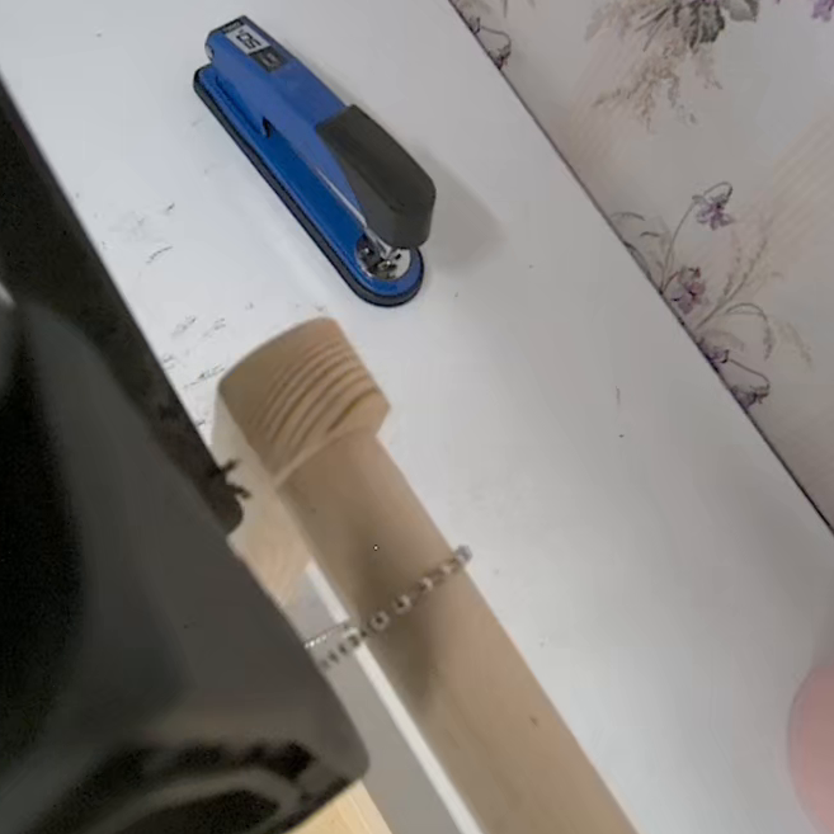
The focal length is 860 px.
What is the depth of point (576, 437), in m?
0.424
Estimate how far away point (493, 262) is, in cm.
44.9
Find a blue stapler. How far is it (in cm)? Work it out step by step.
Position in the image: (347, 180)
Edge pixels: (227, 24), (423, 277)
Span in the image = √((423 − 227)² + (277 − 24)²) = 320 px
Real span ≈ 15.0 cm
Distance from the camera = focal length × real span ÷ span in the image = 860 × 15.0 ÷ 320 = 40.3 cm
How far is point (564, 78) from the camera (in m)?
0.479
